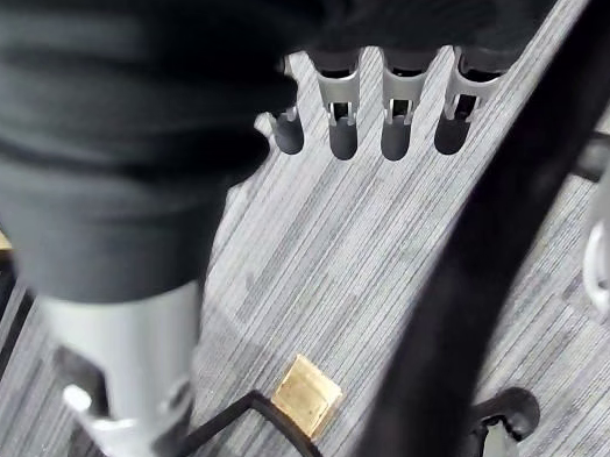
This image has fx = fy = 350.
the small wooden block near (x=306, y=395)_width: 4 inches
